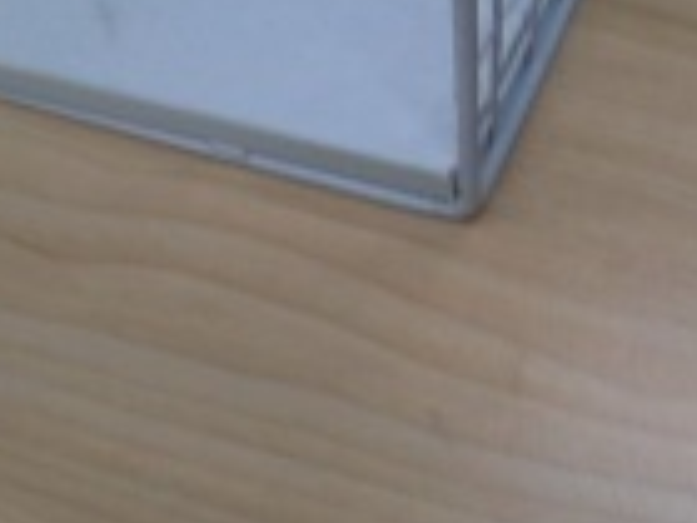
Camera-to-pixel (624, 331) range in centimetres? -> 22.0 cm.
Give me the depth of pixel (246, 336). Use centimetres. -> 22.9 cm.
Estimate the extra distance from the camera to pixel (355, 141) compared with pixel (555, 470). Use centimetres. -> 3.6 cm.
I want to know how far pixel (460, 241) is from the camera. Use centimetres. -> 23.7 cm.
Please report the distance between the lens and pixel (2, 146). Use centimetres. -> 26.7 cm.
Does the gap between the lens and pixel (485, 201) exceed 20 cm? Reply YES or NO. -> YES.
